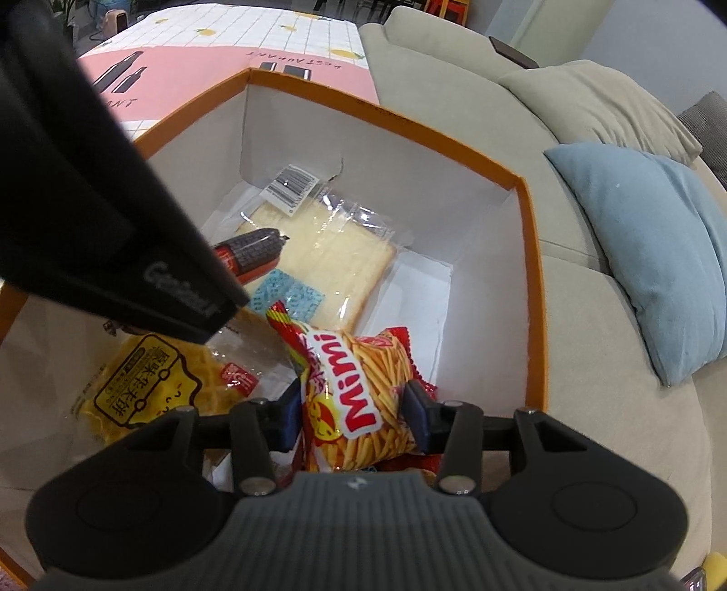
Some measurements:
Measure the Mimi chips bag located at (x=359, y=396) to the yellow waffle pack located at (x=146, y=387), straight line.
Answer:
Roughly 11.6cm
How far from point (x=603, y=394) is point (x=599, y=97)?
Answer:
Roughly 71.0cm
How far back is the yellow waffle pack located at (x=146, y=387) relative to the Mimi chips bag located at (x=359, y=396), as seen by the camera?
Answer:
Roughly 3.2cm
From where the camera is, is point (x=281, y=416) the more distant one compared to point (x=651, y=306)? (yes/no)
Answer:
No
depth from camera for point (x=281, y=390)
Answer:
Roughly 19.9cm
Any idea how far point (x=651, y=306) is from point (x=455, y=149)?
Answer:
Roughly 32.8cm
